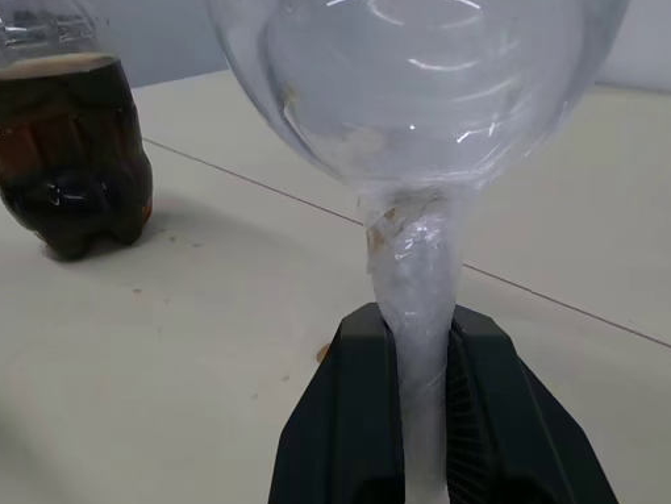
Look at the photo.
How far does the thin stem located at (420,299) sit from point (620,325) (cm)? Return JSON.
Answer: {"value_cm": 15.4}
Tell me the distance from the viewpoint to the dark drink located at (59,145). Measure in cm. Return JSON.
Answer: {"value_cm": 23.2}
Depth estimate for point (129,184), please. Measure in cm. Return JSON.
Answer: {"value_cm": 26.0}
Point (205,255) and the thin stem located at (420,299): which of them is farther from the lens? Return JSON.
Answer: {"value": "point (205,255)"}
In terms of distance to the camera, which is greater: point (315,219) or point (41,109)? Return JSON.
Answer: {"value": "point (315,219)"}
